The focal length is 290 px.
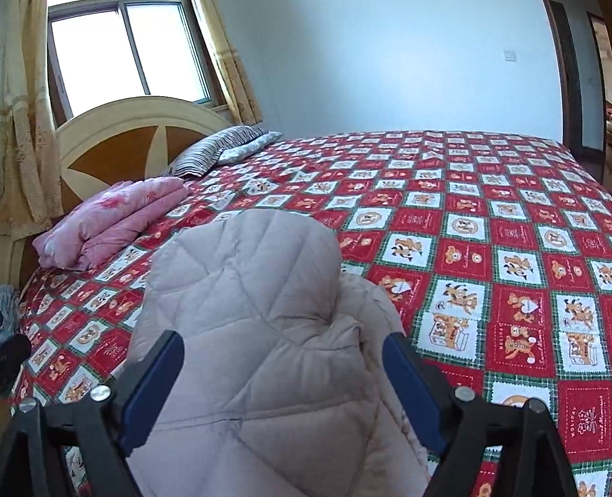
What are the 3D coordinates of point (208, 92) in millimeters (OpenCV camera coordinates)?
(-677, -1131, 1756)

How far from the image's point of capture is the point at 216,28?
4.818 ft

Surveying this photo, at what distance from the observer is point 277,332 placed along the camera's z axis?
20.0 centimetres

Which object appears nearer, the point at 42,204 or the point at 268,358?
the point at 268,358

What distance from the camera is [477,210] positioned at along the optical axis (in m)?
0.498

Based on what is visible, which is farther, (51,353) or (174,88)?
(174,88)

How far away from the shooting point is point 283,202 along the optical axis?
2.369 feet

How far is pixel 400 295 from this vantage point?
0.368m

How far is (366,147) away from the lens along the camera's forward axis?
3.525 ft

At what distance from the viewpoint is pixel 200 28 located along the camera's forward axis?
149.9 cm

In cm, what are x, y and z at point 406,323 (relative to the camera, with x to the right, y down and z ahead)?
(12.2, 8.9, 32.3)

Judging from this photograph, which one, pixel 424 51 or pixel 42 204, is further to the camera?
pixel 424 51

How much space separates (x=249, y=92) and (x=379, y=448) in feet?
6.940

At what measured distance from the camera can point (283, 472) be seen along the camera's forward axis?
12.8 cm

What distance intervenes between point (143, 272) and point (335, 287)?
504 mm

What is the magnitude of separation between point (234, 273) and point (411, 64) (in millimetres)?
2162

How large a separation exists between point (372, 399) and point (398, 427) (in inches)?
1.23

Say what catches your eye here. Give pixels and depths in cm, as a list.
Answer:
- folded beige quilted jacket (252,336): 19.8 cm
